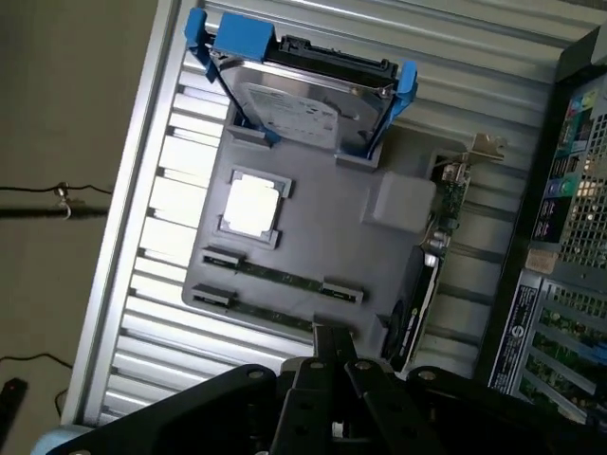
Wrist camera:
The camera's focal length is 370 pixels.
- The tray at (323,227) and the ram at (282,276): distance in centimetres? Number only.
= 5.7
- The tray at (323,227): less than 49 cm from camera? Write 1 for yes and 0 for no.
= 1
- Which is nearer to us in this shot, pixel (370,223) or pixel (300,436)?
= pixel (300,436)
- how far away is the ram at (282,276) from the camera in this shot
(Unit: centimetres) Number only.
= 33.4
